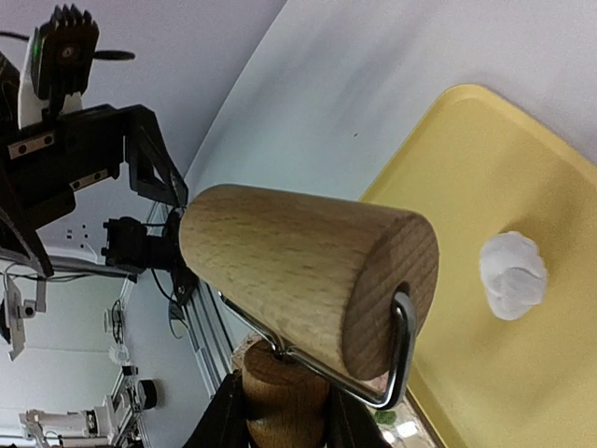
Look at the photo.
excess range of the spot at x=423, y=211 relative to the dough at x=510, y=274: 4 in.
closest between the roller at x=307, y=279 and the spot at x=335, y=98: The roller at x=307, y=279.
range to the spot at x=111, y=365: 49 in.
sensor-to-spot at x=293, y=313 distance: 2 in.
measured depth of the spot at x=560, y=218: 7 in.
